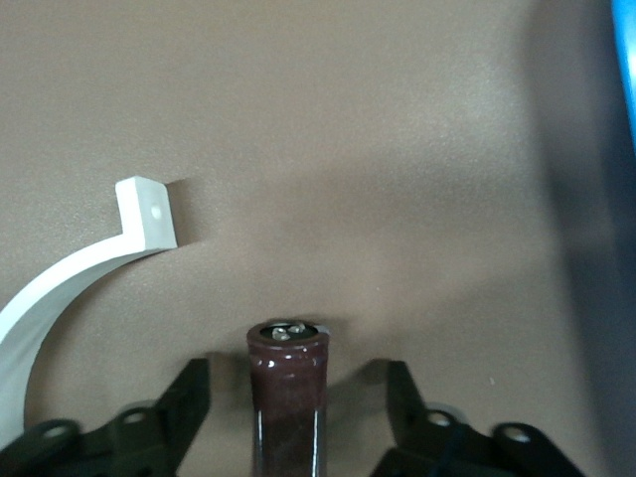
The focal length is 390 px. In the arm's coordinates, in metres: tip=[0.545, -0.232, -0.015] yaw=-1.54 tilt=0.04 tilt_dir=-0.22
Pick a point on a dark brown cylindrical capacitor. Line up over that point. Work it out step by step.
Dark brown cylindrical capacitor: pixel (288, 352)
Where the gripper would land: (297, 388)
Gap right in the image: about 0.000 m
Gap up in the image: about 0.027 m
Image right, in the arm's axes = (cos(yaw), sin(yaw)) = (cos(-1.54), sin(-1.54)) = (0.031, -1.000)
Image up, in the arm's axes = (-sin(yaw), cos(yaw)) = (1.000, 0.031)
Move = gap right * image right + gap up * image up = 0.000 * (0.031, -1.000) + 0.027 * (1.000, 0.031) = (0.027, 0.001) m
Goal = tip + move = (0.545, -0.232) + (0.027, 0.001) = (0.572, -0.231) m
Distance to move = sqrt(0.027^2 + 0.001^2) = 0.027 m
Lined up before moving (within 0.02 m)? 0.027 >= 0.02, so no
